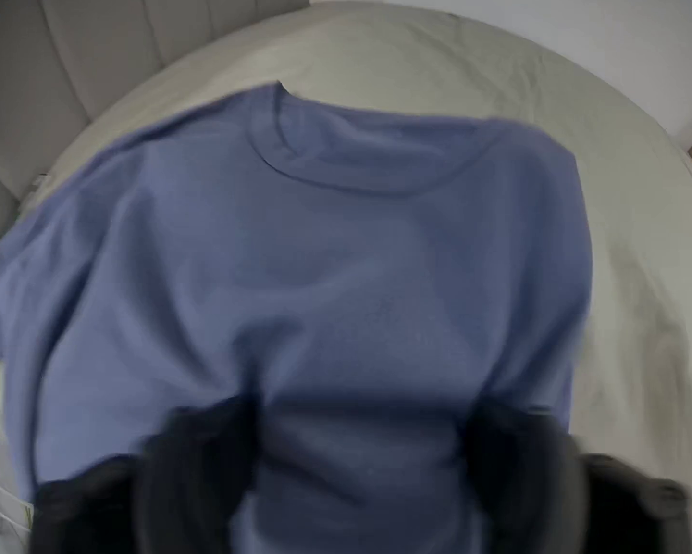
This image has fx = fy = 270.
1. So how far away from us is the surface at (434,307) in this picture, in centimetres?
14.0
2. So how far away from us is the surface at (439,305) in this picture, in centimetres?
14.0
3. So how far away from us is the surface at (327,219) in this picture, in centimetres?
16.5
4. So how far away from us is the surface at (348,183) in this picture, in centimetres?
17.7
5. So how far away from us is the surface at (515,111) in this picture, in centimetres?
20.0
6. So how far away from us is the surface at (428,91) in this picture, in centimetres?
20.4
